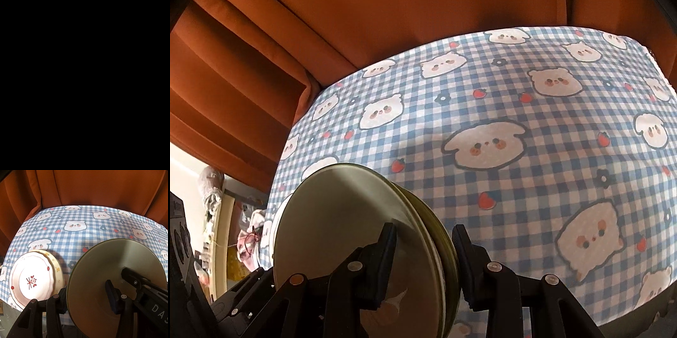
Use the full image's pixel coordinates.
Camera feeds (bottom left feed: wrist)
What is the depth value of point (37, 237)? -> Approx. 31.4cm.
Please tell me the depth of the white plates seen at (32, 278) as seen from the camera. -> Approx. 20.0cm.
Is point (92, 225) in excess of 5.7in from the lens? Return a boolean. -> True
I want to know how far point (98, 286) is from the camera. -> Approx. 10.4cm.
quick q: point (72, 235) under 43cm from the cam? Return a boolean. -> True
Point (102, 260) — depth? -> Approx. 9.9cm.
